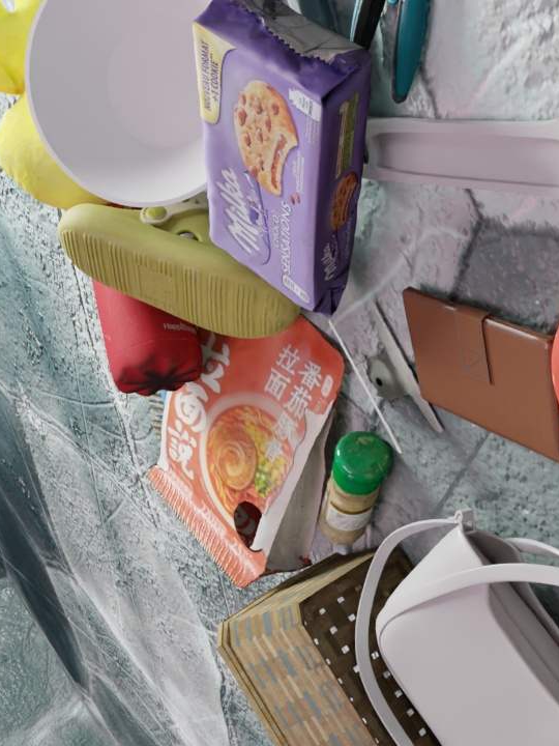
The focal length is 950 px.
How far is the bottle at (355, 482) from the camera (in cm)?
73.2
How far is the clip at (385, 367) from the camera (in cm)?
65.1
